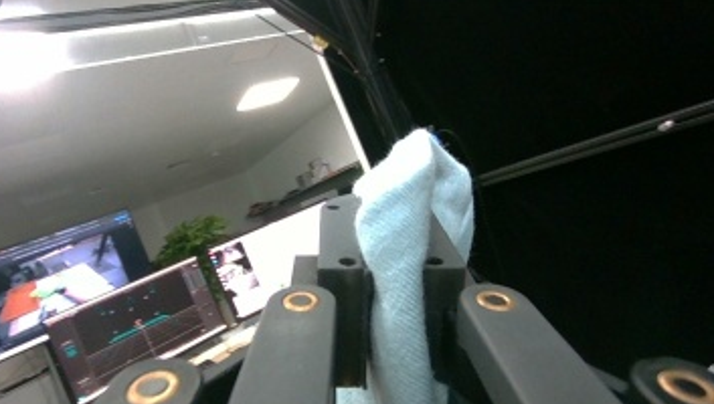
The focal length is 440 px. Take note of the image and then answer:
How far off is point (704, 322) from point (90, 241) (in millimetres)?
4903

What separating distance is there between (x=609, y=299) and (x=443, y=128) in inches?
27.58

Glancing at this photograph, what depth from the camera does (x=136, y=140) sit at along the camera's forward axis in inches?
185.94

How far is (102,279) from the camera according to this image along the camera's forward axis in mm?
4381

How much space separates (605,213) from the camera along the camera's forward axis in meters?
1.191

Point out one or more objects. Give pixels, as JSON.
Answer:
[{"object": "cloth", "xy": [407, 200]}]

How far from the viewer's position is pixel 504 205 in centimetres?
140.7

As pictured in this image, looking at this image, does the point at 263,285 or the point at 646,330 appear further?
the point at 263,285

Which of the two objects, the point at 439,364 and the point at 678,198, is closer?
the point at 439,364

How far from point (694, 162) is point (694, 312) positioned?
1.270 ft

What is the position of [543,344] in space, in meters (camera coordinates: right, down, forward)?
(0.029, 0.022, 0.070)

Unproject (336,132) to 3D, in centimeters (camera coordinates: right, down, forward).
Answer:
(-32.2, -107.0, 673.0)

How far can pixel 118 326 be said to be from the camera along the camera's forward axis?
5.574ft

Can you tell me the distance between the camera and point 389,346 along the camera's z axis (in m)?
0.088

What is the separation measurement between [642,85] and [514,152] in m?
0.364

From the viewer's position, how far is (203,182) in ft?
21.387

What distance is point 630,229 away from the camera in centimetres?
116.1
